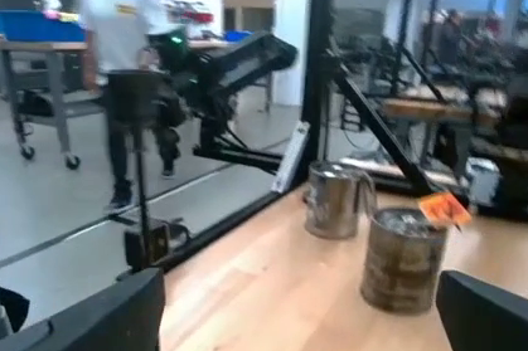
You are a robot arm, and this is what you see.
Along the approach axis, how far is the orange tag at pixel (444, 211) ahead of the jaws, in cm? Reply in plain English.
The gripper's remaining advance to be level with the orange tag at pixel (444, 211) is 29.3 centimetres.
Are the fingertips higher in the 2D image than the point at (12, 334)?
Yes.
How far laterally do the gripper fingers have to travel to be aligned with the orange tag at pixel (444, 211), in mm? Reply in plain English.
To line the gripper up with the orange tag at pixel (444, 211), it needs to move 167 millimetres right.
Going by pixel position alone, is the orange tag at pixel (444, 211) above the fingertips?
Yes.
